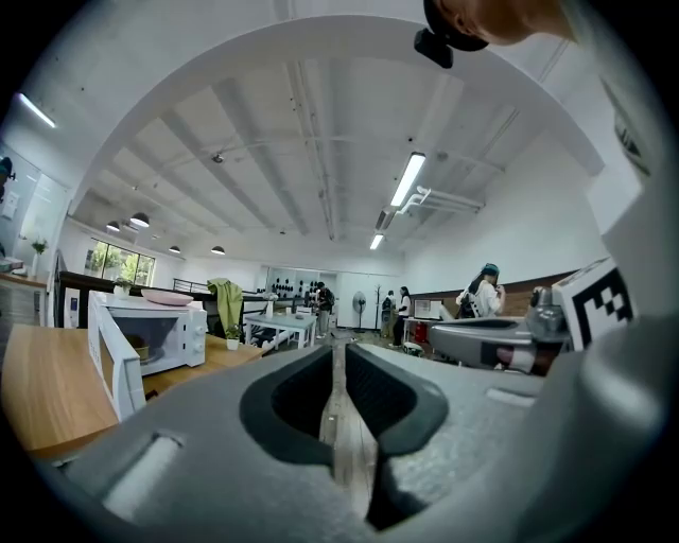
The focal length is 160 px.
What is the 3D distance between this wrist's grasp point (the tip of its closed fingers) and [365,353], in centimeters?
2.4

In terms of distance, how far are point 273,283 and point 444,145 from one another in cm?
587.1

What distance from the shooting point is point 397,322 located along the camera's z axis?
3.676m

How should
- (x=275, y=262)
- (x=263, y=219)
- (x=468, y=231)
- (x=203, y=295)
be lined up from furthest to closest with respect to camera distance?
(x=275, y=262) → (x=263, y=219) → (x=468, y=231) → (x=203, y=295)

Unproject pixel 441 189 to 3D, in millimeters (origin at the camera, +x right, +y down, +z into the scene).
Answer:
(1950, -1478, 2547)

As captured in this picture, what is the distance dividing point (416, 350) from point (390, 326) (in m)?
1.126

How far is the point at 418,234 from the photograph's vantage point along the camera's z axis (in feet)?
14.389

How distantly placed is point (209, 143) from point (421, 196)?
12.620 feet

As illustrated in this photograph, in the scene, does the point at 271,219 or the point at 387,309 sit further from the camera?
the point at 271,219

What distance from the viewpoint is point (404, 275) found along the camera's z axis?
5344 millimetres

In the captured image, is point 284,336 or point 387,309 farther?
point 387,309

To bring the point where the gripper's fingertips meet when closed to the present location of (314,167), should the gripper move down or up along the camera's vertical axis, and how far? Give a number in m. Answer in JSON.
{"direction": "up", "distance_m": 1.804}

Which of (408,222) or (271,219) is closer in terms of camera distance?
(408,222)

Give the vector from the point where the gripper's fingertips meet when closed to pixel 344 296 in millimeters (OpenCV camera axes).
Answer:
(201, 955, 5434)

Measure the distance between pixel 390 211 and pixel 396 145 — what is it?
1191 mm

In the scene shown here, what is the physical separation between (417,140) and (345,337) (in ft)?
15.243

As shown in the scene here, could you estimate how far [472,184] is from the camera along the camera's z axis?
2179 millimetres

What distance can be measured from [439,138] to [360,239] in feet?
13.526

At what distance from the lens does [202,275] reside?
16.080 feet

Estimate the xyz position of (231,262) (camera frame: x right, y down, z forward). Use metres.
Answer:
(-3.902, -0.188, 5.277)

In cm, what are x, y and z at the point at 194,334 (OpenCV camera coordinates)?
(-58.3, 27.3, 49.6)

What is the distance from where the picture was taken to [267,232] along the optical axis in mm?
5698

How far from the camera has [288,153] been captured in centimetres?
242.1

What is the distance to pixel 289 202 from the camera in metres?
3.969

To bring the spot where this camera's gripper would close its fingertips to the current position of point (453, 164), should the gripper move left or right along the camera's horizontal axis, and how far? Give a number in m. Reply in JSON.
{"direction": "right", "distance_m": 1.819}

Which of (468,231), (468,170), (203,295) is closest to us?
(203,295)

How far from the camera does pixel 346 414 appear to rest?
1.221m
